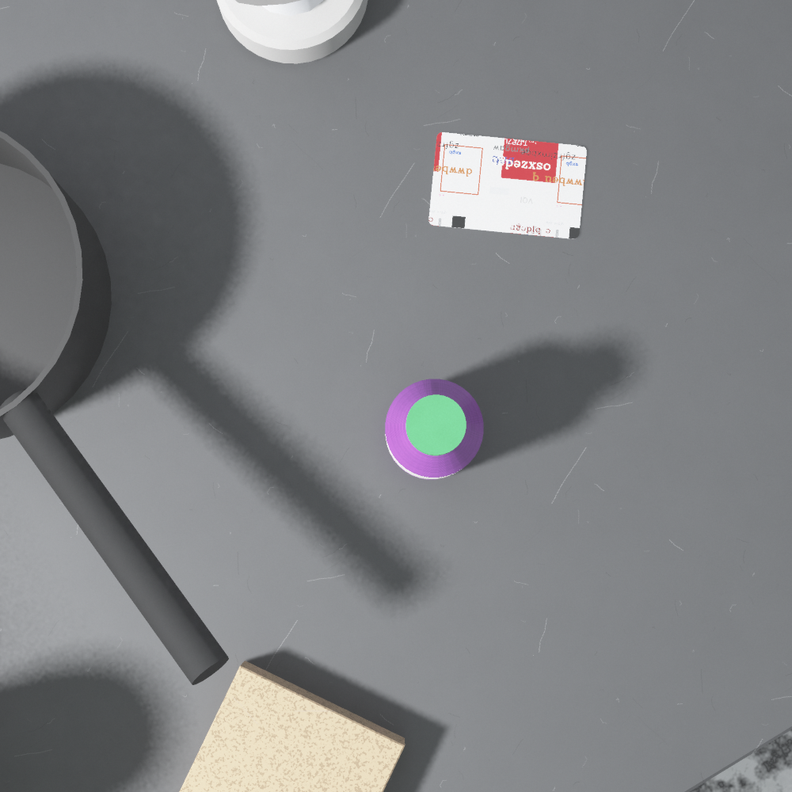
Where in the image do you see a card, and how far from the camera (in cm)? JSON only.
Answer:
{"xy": [508, 185], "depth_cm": 88.8}

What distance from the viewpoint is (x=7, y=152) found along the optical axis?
0.838m

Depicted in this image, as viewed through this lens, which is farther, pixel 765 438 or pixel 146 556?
pixel 765 438

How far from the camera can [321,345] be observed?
2.894 feet

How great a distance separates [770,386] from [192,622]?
354mm

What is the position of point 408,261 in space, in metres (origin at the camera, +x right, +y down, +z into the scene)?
(0.007, -0.076, 0.886)

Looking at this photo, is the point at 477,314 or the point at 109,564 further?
the point at 477,314

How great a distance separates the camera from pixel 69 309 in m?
0.879

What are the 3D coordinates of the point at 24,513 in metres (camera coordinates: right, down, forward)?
(-0.209, 0.066, 0.875)

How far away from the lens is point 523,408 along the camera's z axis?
880 mm

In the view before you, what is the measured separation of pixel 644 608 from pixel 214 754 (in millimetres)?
250

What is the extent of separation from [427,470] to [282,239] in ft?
0.570

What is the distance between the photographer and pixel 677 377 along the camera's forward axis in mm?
881

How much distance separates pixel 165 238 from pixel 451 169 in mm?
168

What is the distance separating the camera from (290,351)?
0.882m

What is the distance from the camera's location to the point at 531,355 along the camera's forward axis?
0.882 m

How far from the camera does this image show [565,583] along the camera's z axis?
2.864ft
